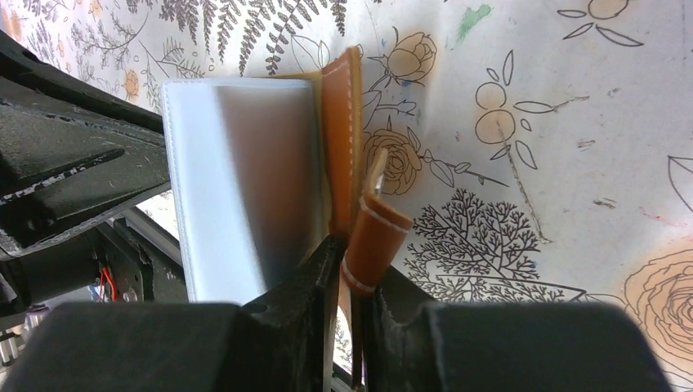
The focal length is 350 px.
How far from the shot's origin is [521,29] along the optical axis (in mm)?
105

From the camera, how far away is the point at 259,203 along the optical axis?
116 mm

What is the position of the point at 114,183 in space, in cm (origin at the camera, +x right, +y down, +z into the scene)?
(-10.2, -0.7, 15.2)

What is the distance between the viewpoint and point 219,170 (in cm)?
10.8

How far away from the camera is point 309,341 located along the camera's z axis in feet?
0.253

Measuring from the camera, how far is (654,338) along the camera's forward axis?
0.031 metres

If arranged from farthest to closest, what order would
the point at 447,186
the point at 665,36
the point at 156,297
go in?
1. the point at 156,297
2. the point at 447,186
3. the point at 665,36

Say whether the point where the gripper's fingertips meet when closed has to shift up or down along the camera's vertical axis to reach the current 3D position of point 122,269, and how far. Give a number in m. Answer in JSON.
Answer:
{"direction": "down", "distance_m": 0.045}

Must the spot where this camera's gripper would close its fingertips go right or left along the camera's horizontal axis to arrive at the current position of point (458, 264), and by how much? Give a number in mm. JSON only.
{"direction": "right", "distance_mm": 42}

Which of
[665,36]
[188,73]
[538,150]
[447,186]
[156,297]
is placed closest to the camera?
[665,36]

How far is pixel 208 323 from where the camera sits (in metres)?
0.034

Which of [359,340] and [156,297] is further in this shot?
[156,297]

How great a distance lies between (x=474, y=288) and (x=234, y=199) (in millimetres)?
92

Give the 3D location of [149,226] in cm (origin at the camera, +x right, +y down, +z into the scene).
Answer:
(-16.8, 2.2, 29.4)

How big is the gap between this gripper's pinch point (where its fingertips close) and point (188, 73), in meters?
0.146

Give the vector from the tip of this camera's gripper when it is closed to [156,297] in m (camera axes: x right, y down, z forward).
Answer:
(-0.168, 0.067, 0.157)

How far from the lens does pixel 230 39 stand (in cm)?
18.1

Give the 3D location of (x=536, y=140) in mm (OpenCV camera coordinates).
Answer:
(58, -18, 110)

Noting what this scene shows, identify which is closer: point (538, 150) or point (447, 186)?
point (538, 150)

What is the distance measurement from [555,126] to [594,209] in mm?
28

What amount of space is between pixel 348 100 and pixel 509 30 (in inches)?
2.12

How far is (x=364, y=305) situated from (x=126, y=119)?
0.140 m

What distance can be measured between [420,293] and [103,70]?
0.307 m

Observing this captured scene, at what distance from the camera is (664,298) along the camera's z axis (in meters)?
0.099

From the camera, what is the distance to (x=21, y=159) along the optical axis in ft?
0.445

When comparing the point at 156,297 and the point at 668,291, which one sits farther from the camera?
the point at 156,297

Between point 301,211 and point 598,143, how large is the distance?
0.097 m
